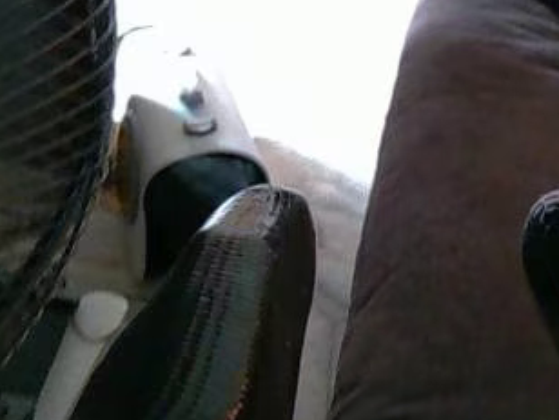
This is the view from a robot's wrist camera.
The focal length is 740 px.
Depth reading at point (x=127, y=230)?
111.1 cm

distance camera point (x=434, y=222)
44.5 cm

How far away does point (x=452, y=402) sit from the point where this was shot?
35.3 cm

Please determine how far apart point (x=307, y=255) and point (x=434, y=222) are.
35.8 cm

depth from camera for point (x=307, y=255)
10.0 cm

Which would the camera see as farther away: point (x=374, y=248) or point (x=222, y=95)?
Point (x=222, y=95)

Under 30 cm from the camera, point (x=485, y=28)? Reply YES or NO.
NO

